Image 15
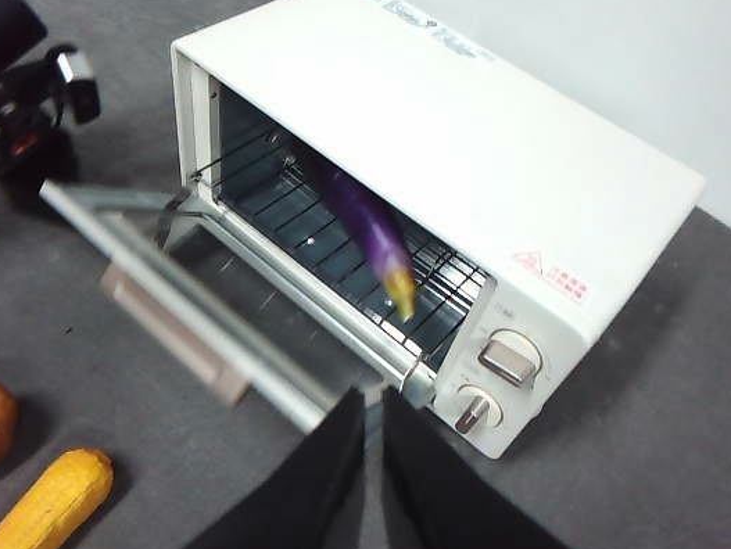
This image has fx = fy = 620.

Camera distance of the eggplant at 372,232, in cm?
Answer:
50.3 centimetres
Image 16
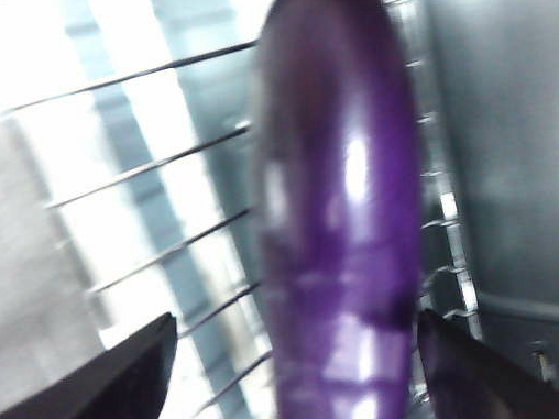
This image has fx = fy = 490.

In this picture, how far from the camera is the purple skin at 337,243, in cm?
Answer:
10.9 centimetres
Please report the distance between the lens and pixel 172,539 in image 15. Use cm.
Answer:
43.9 centimetres
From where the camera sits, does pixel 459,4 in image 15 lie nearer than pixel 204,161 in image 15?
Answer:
no
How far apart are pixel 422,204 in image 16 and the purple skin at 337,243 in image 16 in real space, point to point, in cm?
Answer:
2.4 centimetres
